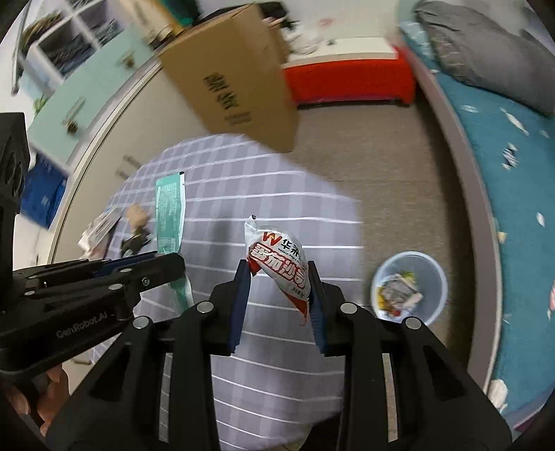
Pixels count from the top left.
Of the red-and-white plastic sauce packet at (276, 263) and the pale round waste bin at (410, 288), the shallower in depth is the red-and-white plastic sauce packet.
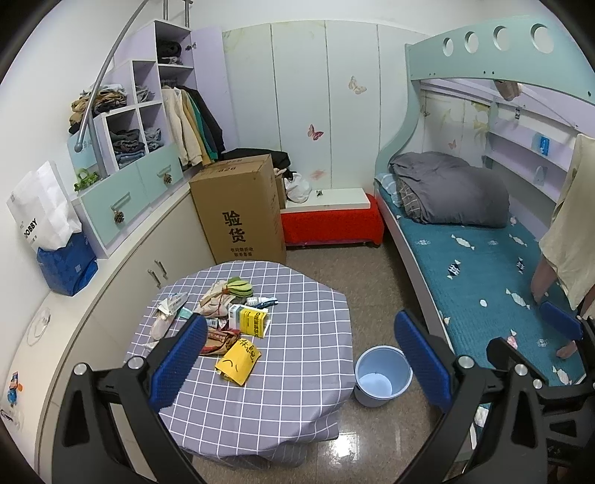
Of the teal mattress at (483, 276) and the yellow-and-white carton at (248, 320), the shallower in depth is the yellow-and-white carton.
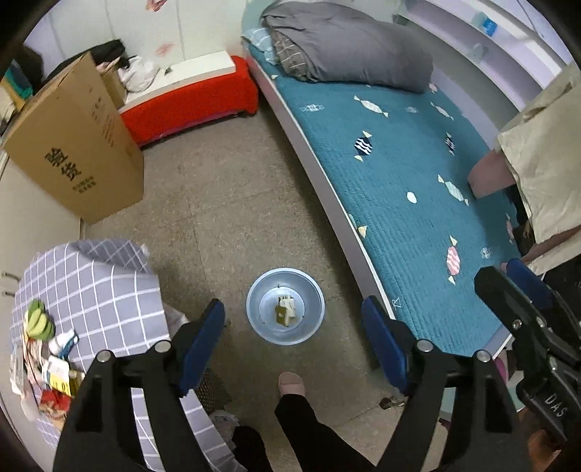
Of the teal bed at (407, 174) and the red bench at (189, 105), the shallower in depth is the teal bed.
